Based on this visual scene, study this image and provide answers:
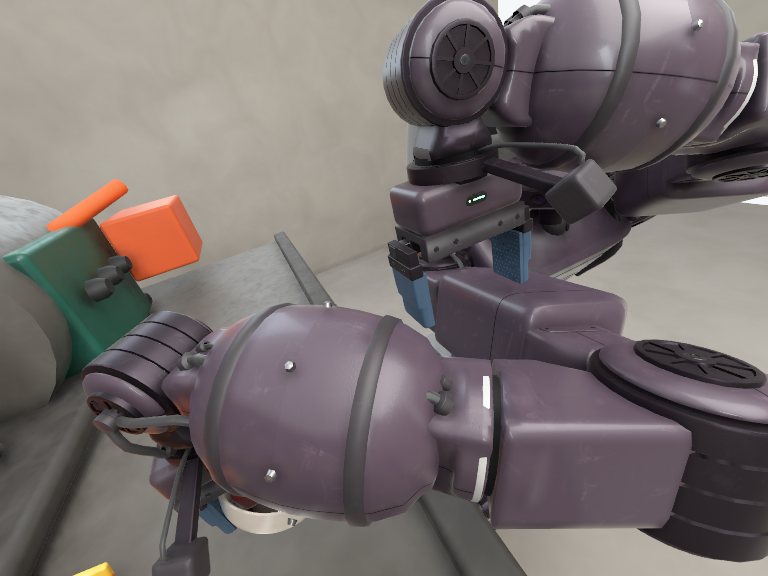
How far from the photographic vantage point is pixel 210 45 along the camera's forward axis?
2382mm

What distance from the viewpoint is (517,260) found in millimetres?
302

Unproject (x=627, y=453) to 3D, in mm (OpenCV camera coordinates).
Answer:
(117, 79, 158)

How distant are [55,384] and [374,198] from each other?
294.7cm

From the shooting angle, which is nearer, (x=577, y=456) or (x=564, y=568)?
(x=577, y=456)

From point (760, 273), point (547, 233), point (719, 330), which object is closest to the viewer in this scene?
point (547, 233)

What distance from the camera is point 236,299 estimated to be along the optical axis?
0.995 m

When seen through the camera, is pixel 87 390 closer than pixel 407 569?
Yes

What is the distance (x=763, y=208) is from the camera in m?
2.559

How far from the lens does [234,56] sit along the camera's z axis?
246.0 centimetres

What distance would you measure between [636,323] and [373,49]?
2874 millimetres

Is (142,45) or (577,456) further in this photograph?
(142,45)

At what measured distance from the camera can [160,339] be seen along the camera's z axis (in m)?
0.226

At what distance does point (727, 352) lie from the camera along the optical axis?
5.037 feet

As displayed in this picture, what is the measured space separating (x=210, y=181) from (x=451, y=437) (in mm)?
3062

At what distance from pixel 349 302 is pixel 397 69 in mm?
2542

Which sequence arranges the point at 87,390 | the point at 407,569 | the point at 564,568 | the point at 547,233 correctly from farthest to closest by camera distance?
1. the point at 564,568
2. the point at 547,233
3. the point at 407,569
4. the point at 87,390

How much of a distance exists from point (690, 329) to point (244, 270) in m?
2.167

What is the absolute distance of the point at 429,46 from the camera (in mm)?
190

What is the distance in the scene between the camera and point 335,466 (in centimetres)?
15.3

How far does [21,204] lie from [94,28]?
7.191ft

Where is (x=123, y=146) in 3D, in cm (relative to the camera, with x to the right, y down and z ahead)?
(-189.0, -102.7, 238.8)

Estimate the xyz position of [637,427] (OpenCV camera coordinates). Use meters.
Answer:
(0.121, 0.067, 0.158)
